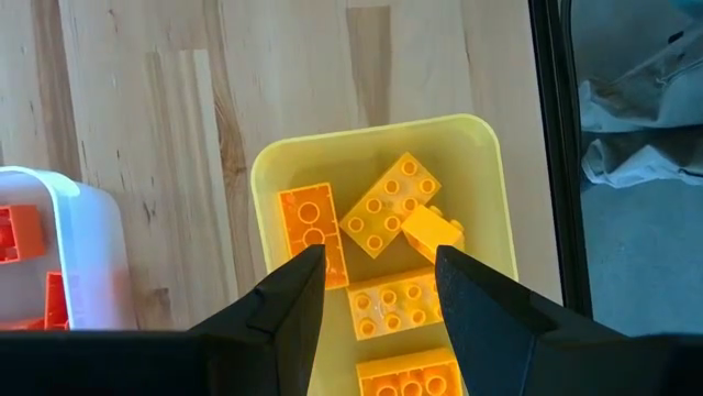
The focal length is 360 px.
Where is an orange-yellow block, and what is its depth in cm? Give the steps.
Position in the image: (305, 202)
Endpoints: (287, 243), (338, 233)
Apparent size = sqrt((338 - 287)^2 + (243 - 233)^2) = 52 px
Physical size: about 3.1 cm
Distance from the camera = focal length * physical size / apparent size = 360 * 3.1 / 52 = 21.5 cm
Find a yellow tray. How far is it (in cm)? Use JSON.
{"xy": [345, 158], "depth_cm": 24.6}
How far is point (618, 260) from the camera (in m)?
0.271
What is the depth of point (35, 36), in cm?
22.7
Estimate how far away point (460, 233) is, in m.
0.216
